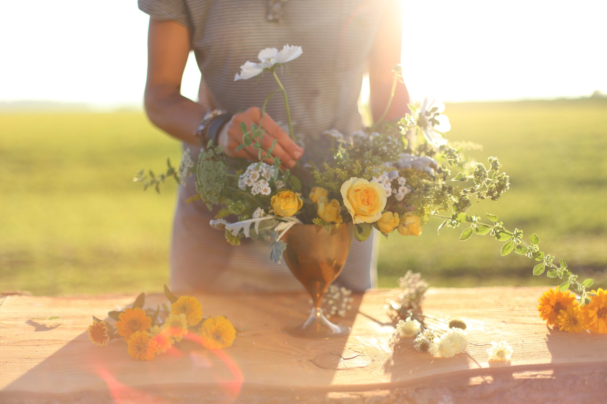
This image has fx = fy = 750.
> For this image, determine the depth of the leather bracelet near (206, 125).
roughly 103.8 cm
> how far away is the brass footed vase near (317, 271) from the camera in this shot
roughly 98.5 cm
> Is the distance from the camera to the white cosmos flower near (268, 60) greater than the distance to the surface at (380, 52)? Write 1 for yes and 0 for no.
0
> Depth check: which is nearer the camera, the surface at (239, 256) or the flower arrangement near (356, 180)?
the flower arrangement near (356, 180)
